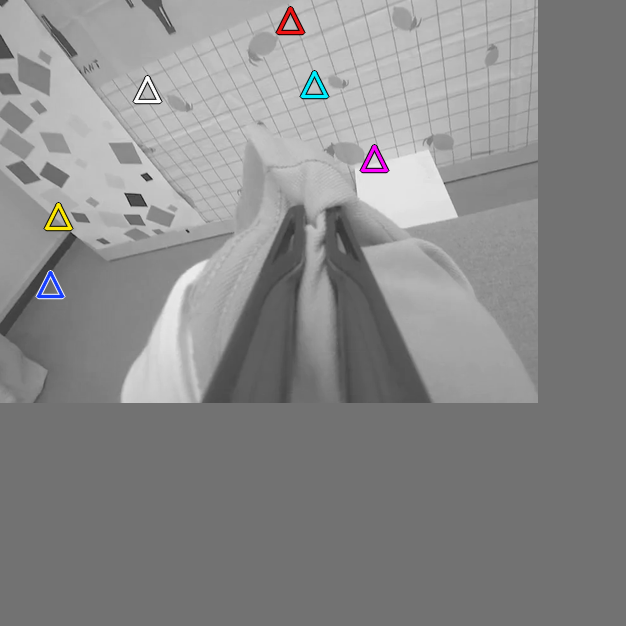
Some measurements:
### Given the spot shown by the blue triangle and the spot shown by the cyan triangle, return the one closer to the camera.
the spot shown by the cyan triangle

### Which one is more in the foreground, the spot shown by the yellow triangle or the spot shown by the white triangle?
the spot shown by the white triangle

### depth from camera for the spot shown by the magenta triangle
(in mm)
875 millimeters

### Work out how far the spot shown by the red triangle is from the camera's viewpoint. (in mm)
666 millimeters

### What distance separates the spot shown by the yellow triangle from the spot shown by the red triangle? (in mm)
1110 millimeters

